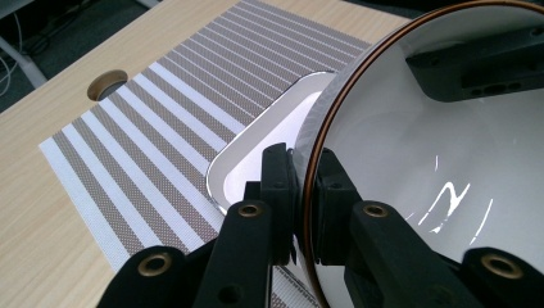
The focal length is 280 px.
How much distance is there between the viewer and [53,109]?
313 mm

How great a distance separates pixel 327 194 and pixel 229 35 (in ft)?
0.996

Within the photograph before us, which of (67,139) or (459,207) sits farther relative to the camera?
(67,139)

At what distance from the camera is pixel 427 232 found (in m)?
0.155

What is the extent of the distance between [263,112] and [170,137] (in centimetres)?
9.4

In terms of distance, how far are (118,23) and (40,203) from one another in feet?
5.671

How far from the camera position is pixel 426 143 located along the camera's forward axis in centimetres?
13.9

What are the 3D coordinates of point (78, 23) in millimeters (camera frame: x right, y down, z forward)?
(-1184, -800, 1692)

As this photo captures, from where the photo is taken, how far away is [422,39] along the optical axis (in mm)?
87

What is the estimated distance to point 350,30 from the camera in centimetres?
29.6

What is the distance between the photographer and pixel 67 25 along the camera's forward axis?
1.710 metres

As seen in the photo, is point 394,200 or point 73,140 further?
point 73,140

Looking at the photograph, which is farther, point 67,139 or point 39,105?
point 39,105

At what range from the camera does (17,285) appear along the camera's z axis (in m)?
0.208

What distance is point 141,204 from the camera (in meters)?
0.227

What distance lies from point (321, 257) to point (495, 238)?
12.5 centimetres

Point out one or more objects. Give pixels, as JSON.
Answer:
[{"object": "white rounded-corner dish", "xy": [257, 150]}]

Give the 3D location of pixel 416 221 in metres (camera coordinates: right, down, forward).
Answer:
(0.080, 0.037, 0.154)
